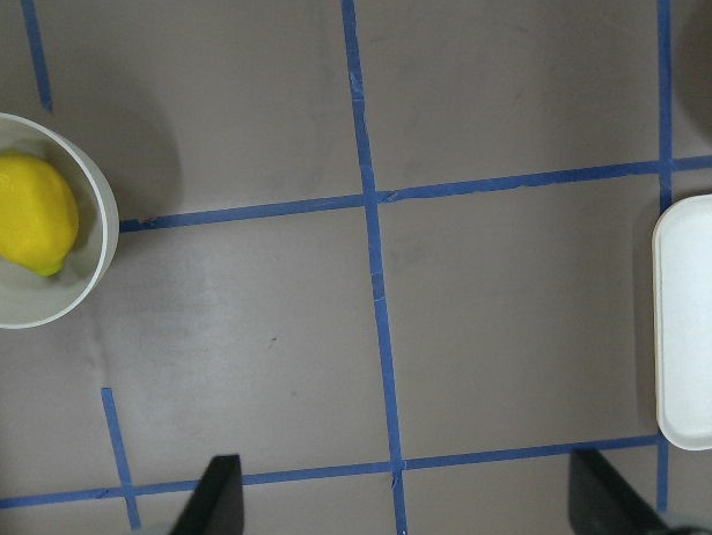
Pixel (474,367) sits 46.5 cm from the camera.
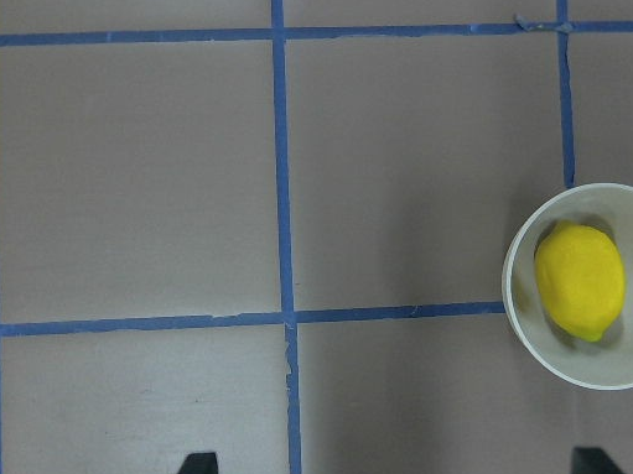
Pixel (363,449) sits 46.9 cm from the camera.
